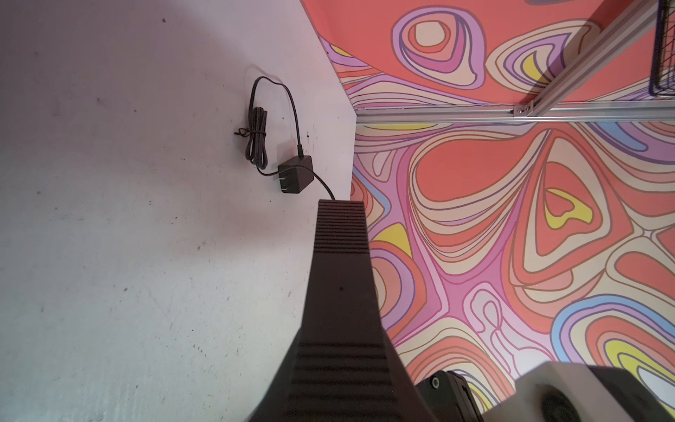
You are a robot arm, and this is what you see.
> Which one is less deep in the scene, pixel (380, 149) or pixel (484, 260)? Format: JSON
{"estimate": "pixel (484, 260)"}
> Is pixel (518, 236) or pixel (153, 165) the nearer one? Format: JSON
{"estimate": "pixel (153, 165)"}
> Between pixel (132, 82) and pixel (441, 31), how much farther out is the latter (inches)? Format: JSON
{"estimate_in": 10.6}
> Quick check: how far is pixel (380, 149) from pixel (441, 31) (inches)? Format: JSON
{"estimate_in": 13.0}
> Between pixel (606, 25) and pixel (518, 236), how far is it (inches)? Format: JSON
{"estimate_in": 15.9}
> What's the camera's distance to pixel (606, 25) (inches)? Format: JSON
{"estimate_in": 14.7}
